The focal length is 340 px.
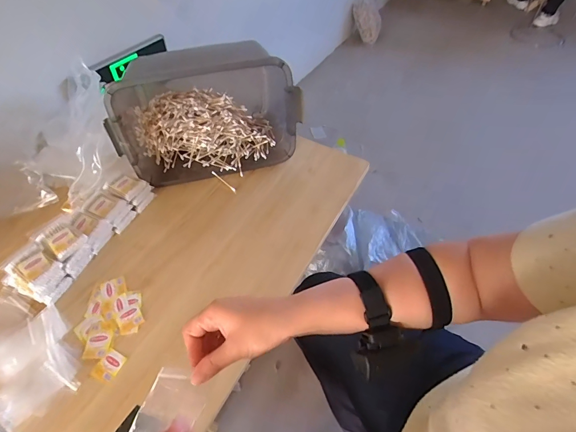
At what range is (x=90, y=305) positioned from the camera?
606 millimetres

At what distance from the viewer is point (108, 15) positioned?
1257 millimetres

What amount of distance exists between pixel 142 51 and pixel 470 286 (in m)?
1.209

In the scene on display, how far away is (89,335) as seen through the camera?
567 millimetres

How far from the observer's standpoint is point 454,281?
35.4 centimetres

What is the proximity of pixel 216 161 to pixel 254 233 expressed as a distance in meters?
0.224

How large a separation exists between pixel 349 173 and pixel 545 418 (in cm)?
64.7

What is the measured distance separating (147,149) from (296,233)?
39.9 cm

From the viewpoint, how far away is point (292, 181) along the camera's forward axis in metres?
0.805

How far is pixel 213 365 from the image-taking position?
1.162 feet

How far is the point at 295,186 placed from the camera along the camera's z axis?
798mm

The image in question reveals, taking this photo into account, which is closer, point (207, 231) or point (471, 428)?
point (471, 428)

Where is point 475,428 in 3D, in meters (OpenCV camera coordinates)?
(0.116, 0.132, 0.219)

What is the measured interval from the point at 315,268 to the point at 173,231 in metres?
0.463

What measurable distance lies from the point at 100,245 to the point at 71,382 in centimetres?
24.0

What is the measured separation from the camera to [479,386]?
9.08 inches

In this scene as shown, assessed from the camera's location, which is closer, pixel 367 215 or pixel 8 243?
pixel 8 243

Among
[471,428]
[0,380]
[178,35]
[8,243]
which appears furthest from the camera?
[178,35]

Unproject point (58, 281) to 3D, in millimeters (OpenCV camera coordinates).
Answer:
(-403, 114, 594)

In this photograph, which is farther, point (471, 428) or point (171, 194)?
point (171, 194)

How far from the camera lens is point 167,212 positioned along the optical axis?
29.03 inches

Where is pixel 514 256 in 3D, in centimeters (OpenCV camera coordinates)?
(19.0, 3.3, 28.9)

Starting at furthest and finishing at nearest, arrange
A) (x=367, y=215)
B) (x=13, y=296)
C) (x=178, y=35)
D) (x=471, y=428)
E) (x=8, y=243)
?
(x=178, y=35), (x=367, y=215), (x=8, y=243), (x=13, y=296), (x=471, y=428)
